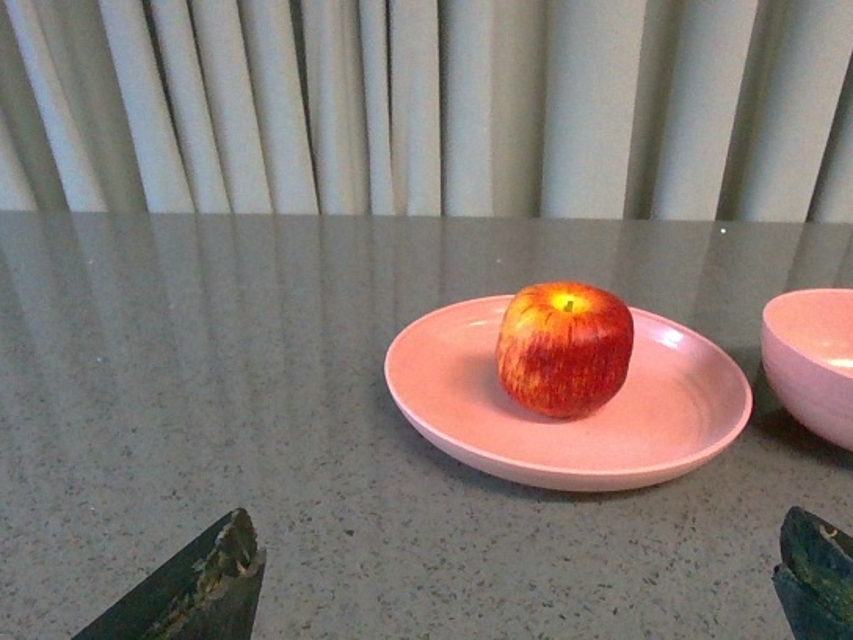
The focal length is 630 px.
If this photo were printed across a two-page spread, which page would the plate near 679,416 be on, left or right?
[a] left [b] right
b
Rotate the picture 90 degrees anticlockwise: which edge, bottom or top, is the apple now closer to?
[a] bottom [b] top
b
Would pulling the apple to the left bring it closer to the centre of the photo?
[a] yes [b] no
a
